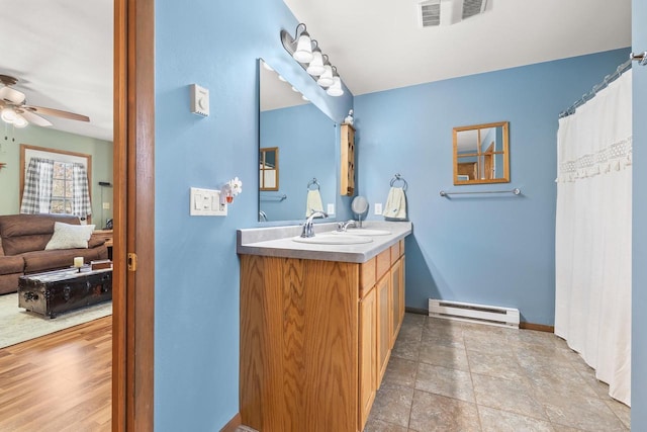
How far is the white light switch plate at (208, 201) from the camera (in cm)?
112.4
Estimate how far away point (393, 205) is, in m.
2.773
